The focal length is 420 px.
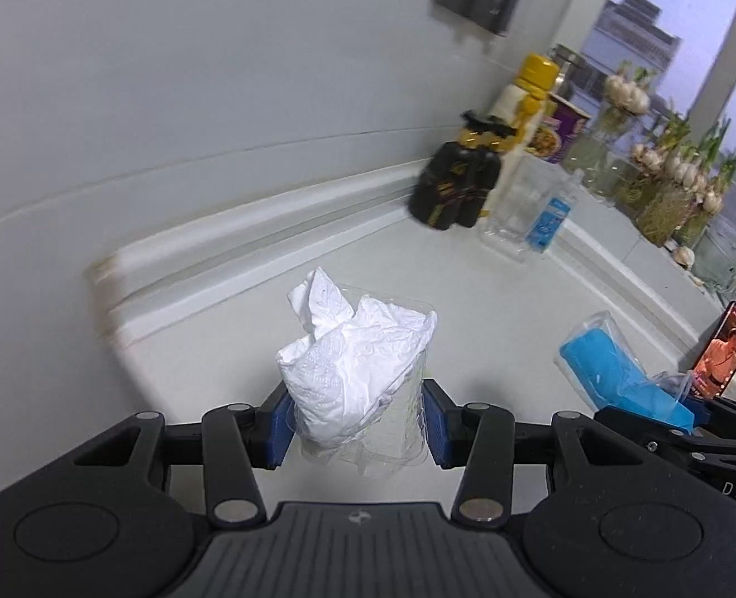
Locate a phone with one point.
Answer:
(725, 352)

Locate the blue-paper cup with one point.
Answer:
[613,371]

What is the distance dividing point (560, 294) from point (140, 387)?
500mm

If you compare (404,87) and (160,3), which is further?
(404,87)

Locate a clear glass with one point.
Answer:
(515, 204)

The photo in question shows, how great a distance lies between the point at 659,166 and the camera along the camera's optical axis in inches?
19.30

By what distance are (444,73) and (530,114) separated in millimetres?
143

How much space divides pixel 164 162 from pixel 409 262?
282mm

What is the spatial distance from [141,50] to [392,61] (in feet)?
0.767

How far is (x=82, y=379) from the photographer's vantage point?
268mm

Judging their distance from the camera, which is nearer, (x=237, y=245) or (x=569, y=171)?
(x=237, y=245)

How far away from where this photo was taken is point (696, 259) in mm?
495

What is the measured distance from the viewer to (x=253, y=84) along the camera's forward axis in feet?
0.783

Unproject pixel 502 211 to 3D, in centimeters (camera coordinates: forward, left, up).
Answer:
(57.5, -19.9, 12.8)

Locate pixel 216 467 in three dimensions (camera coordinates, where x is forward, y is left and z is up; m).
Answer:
(0.070, 0.029, -0.032)

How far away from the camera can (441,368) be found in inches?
13.57

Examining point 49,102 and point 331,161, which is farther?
point 331,161

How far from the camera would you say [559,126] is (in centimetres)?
53.4

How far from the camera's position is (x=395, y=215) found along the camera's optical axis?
498mm

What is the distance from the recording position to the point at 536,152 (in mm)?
573
